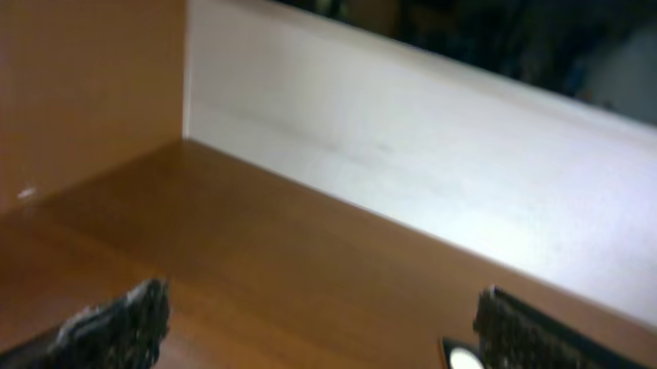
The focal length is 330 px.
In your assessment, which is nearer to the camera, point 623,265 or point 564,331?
point 564,331

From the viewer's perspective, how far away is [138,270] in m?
0.503

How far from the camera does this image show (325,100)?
0.764 m

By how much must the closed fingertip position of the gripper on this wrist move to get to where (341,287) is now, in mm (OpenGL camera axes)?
(22, -148, -499)

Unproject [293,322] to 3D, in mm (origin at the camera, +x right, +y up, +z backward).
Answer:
(-55, -207, -502)

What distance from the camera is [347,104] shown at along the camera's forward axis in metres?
0.754

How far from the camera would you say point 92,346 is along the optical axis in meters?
0.065

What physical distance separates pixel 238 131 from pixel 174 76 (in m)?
0.195

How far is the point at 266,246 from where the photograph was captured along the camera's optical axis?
0.628m

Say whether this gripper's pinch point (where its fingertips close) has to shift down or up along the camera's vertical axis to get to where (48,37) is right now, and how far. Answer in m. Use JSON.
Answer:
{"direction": "up", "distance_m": 0.255}

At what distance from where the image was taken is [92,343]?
65 millimetres

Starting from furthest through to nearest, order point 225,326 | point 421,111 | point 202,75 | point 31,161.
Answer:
point 202,75 > point 421,111 > point 31,161 > point 225,326

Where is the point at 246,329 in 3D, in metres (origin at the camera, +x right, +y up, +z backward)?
(-0.117, -0.204, -0.471)

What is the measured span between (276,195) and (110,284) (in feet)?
1.272

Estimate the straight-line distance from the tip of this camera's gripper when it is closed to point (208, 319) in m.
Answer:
0.436

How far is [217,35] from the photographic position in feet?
2.530

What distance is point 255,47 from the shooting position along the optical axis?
759 mm

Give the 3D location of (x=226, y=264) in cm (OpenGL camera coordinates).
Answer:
(-17.4, -13.4, -56.3)

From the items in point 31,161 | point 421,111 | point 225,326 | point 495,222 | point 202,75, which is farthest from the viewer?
point 202,75

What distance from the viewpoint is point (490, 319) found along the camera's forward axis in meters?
0.093

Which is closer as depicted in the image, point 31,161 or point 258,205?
point 31,161

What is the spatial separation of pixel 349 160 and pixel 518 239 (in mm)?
437

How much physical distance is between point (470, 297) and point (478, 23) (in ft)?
1.804

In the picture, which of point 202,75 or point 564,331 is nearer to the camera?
point 564,331

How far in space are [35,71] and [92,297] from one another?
0.345 meters

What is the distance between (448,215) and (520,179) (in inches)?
6.90

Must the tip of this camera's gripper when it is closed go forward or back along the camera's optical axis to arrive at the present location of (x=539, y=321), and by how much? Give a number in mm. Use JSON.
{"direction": "back", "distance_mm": 21}
